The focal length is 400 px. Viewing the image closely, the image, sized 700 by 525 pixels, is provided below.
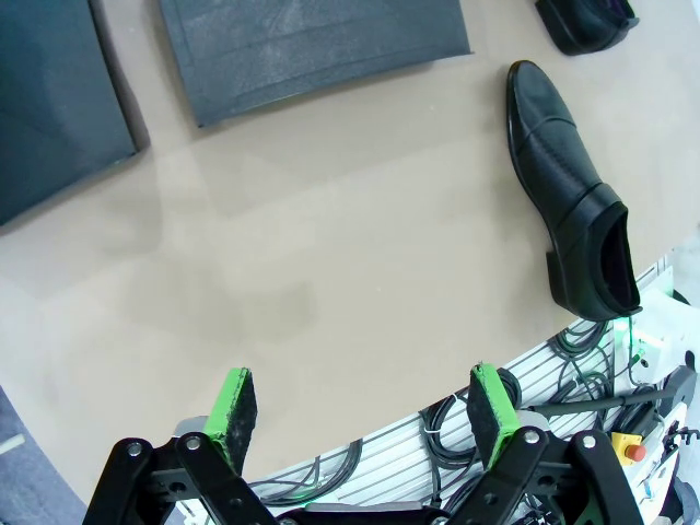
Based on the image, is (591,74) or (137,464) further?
(591,74)

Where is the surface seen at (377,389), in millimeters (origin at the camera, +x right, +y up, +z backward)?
(28, -118, -368)

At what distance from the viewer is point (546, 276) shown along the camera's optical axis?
1.304ft

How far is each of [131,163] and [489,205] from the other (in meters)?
0.323

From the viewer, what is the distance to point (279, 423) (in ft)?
1.146

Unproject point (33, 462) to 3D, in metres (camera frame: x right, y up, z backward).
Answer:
(-1.273, -0.788, -1.075)

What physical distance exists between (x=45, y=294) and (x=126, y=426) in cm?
14.3

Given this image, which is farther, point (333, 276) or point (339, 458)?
point (339, 458)

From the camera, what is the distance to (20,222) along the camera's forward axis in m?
0.257

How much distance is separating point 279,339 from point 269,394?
0.179 ft

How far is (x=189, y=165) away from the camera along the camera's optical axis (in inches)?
11.46

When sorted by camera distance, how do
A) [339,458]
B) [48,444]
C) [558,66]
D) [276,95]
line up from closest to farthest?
[276,95] < [48,444] < [558,66] < [339,458]

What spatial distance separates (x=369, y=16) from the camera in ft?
0.786

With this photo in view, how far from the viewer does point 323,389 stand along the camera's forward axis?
354 millimetres

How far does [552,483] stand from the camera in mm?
87

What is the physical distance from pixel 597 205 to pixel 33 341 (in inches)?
20.80

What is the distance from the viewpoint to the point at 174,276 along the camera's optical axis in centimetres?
30.4

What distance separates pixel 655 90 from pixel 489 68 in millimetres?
324

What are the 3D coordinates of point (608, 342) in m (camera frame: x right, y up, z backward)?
(0.510, -0.149, -0.649)

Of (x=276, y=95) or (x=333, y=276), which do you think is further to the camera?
(x=333, y=276)

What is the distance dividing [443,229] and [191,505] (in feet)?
1.765

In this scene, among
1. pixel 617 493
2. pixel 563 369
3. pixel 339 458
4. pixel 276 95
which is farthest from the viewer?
pixel 563 369

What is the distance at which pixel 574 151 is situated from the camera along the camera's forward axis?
1.051 ft
